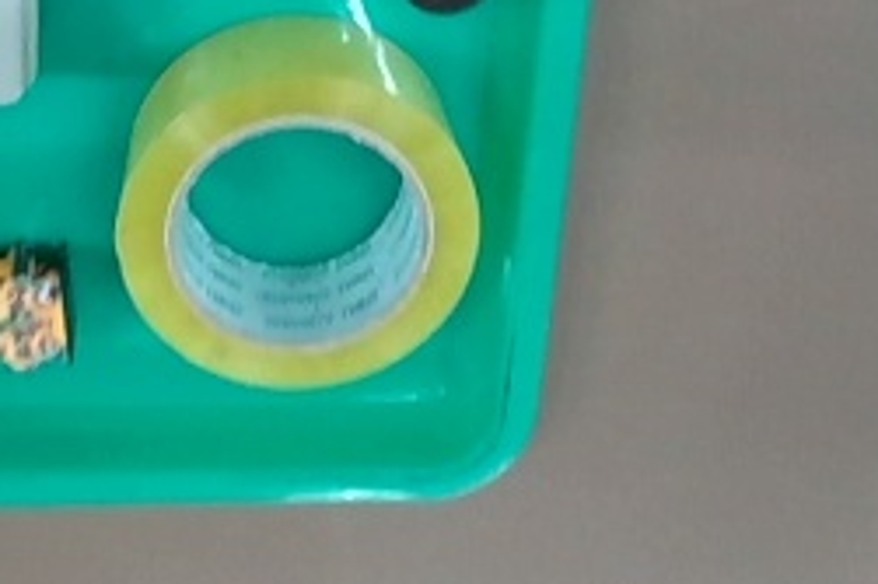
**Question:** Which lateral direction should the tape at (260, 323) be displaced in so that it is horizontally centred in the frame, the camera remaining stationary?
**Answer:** right

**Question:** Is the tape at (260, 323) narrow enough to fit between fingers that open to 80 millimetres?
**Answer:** no

